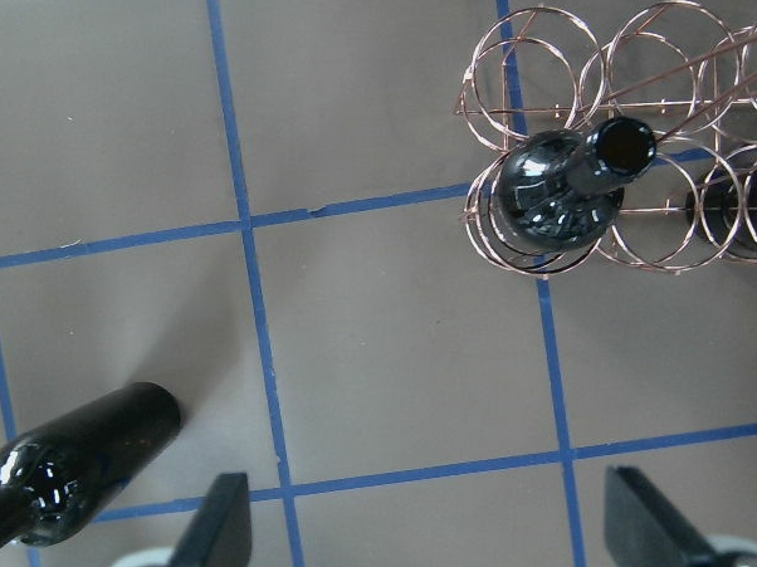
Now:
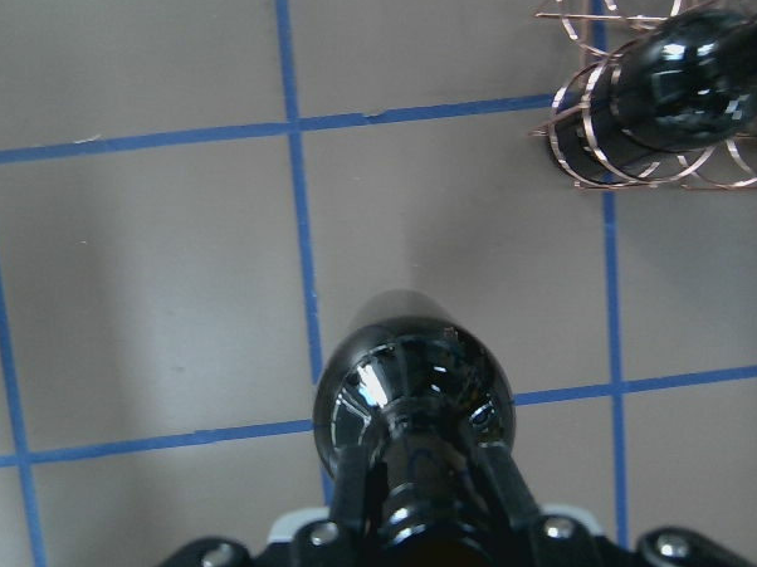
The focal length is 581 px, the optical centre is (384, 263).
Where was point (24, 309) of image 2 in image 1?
[23, 394]
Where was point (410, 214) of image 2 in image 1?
[355, 297]
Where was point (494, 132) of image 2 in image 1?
[429, 218]
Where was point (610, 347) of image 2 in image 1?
[555, 415]
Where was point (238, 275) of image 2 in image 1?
[203, 359]
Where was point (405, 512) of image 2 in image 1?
out of view
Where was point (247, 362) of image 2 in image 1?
[214, 437]
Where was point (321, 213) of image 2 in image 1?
[274, 299]
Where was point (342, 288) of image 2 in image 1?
[297, 367]
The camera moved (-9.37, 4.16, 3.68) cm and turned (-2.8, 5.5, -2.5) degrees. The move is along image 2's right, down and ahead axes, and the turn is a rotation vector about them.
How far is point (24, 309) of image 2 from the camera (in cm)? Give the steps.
Same point in image 1: (23, 394)
Lens distortion: small
With the camera's turn undone = (23, 394) rotated by (2.8, -5.5, 2.5) degrees = (-61, 354)
Disparity in x = -61 − 24 = -85 px
Pixels from centre = -61 − 384 = -445 px
Depth = (focal length × move right − pixels from centre × move ahead) ÷ disparity = (581 × (-9.37) − (-445) × 3.68) ÷ (-85) = (-5443.97 − (-1637.6)) ÷ (-85) = -3806.37 ÷ (-85) = 44.8 cm
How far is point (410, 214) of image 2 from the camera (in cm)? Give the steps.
Same point in image 1: (355, 297)
Lens distortion: small
With the camera's turn undone = (355, 297) rotated by (2.8, -5.5, 2.5) degrees = (298, 266)
Disparity in x = 298 − 410 = -112 px
Pixels from centre = 298 − 384 = -86 px
Depth = (focal length × move right − pixels from centre × move ahead) ÷ disparity = (581 × (-9.37) − (-86) × 3.68) ÷ (-112) = (-5443.97 − (-316.48)) ÷ (-112) = -5127.49 ÷ (-112) = 45.8 cm
